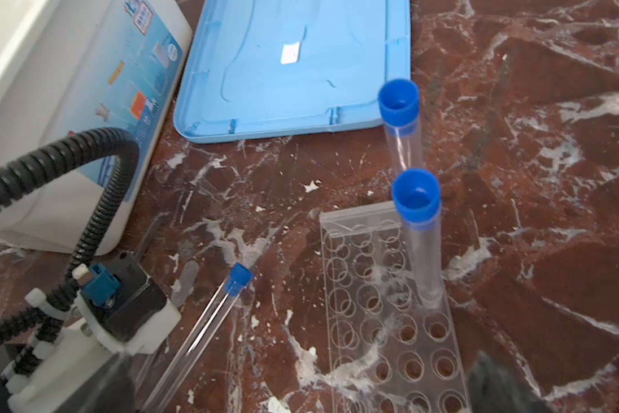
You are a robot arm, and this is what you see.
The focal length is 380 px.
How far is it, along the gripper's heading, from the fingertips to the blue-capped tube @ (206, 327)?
Approximately 154 millimetres.

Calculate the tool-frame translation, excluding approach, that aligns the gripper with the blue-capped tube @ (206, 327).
70 millimetres to the left / 168 millimetres down.

